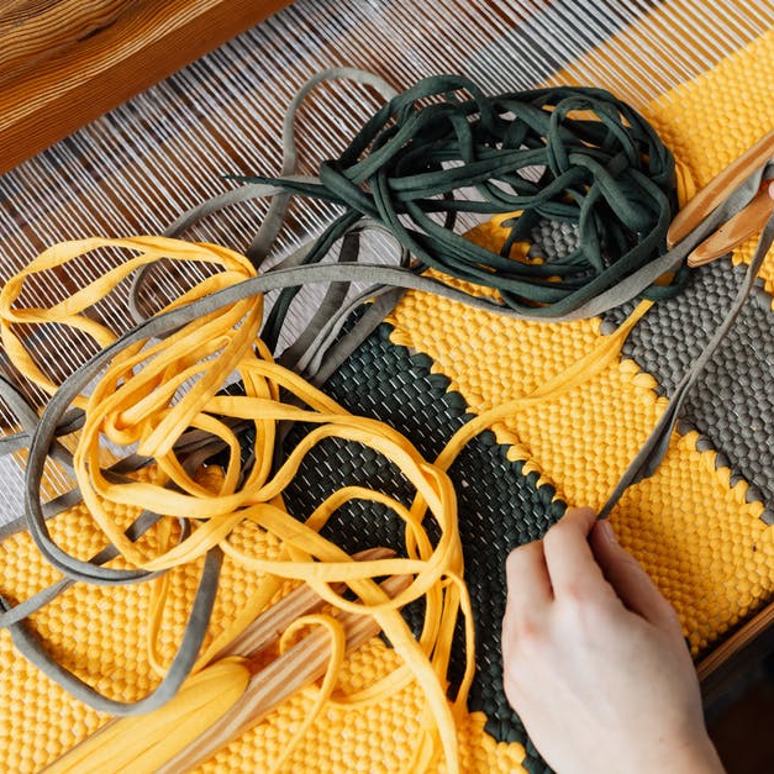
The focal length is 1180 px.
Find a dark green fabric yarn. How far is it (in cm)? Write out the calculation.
Position in the image: (507, 177)
Edge pixels: (249, 177), (674, 206)
Size in the image = sqrt((674 - 249)^2 + (206 - 177)^2) = 426 px
True size ≈ 27.0 cm
Depth = focal length * true size / size in the image = 1180 * 27.0 / 426 = 74.8 cm
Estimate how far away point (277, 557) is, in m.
0.693
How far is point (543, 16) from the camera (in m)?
0.857
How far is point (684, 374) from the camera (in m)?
0.722
